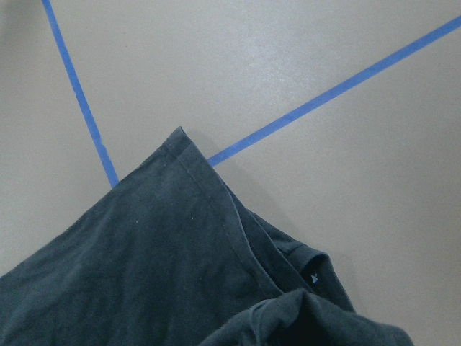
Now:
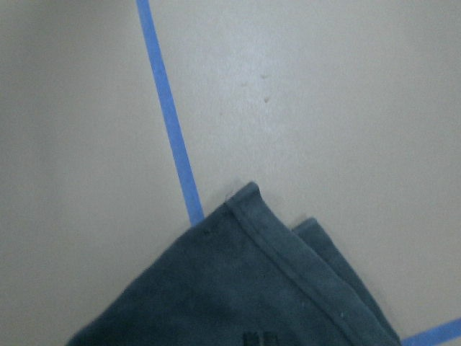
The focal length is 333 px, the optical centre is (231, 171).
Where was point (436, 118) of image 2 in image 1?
[240, 16]
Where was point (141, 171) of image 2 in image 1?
[60, 110]
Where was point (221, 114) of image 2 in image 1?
[101, 63]
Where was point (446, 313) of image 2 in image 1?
[246, 134]
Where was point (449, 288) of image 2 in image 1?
[249, 119]
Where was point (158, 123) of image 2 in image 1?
[66, 81]
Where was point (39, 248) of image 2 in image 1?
[14, 164]
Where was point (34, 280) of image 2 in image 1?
[13, 180]
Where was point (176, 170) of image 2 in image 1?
[78, 103]
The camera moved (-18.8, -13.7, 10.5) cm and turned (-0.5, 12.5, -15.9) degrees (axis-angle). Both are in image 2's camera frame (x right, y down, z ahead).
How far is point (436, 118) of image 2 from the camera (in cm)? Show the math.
Same point in image 1: (240, 16)
Lens distortion: small
Corrected for the turn = (240, 16) rotated by (0.5, -12.5, 15.9) degrees = (211, 10)
Disparity in x = 211 − 436 = -225 px
Pixels from centre = 211 − 231 = -20 px
Depth = (focal length × move right − pixels from centre × move ahead) ÷ disparity = (333 × (-18.8) − (-20) × 10.5) ÷ (-225) = (-6260.4 − (-210)) ÷ (-225) = -6050.4 ÷ (-225) = 26.9 cm
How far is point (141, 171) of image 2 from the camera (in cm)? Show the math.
Same point in image 1: (60, 110)
Lens distortion: small
Corrected for the turn = (60, 110) rotated by (0.5, -12.5, 15.9) degrees = (-16, 36)
Disparity in x = -16 − 141 = -157 px
Pixels from centre = -16 − 231 = -247 px
Depth = (focal length × move right − pixels from centre × move ahead) ÷ disparity = (333 × (-18.8) − (-247) × 10.5) ÷ (-157) = (-6260.4 − (-2593.5)) ÷ (-157) = -3666.9 ÷ (-157) = 23.4 cm
